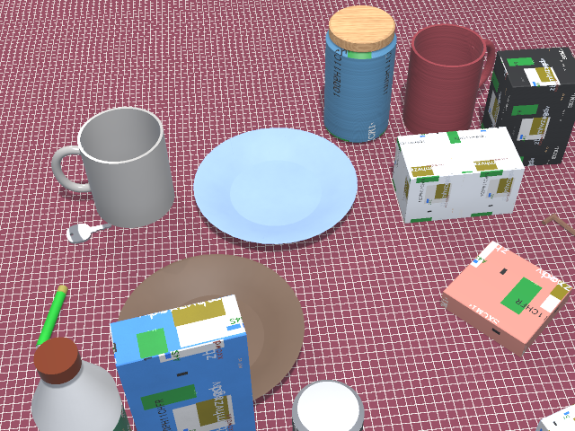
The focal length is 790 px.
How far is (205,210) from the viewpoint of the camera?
86.6 centimetres

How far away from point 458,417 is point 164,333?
30.6cm

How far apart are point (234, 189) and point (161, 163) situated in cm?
10.3

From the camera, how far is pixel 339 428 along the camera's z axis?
0.563 meters

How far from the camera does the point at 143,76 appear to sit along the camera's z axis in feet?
3.487

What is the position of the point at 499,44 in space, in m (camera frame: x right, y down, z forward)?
(0.295, -0.238, 1.098)

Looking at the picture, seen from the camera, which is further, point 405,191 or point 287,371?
point 405,191

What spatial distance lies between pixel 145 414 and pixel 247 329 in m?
0.200

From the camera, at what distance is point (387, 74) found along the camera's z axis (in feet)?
2.948

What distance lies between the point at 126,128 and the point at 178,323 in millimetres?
384

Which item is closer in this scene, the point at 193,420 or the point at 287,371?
the point at 193,420

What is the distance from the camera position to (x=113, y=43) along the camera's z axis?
111.6cm

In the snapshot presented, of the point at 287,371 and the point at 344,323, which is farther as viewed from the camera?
the point at 344,323

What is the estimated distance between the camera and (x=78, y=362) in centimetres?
53.9

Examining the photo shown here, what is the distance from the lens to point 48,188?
0.922 m

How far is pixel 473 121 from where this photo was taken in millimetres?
989

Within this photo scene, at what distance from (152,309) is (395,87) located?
0.457 m

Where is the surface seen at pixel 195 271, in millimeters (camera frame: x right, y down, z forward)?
(-95, 58, 813)

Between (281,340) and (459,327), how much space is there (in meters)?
0.177

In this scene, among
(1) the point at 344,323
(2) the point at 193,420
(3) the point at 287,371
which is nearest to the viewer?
(2) the point at 193,420

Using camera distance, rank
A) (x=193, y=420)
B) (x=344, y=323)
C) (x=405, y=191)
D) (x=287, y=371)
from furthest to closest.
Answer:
(x=405, y=191)
(x=344, y=323)
(x=287, y=371)
(x=193, y=420)

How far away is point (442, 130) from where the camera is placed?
0.951 m

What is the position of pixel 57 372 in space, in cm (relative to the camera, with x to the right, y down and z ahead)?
(-15.4, 10.5, 52.7)
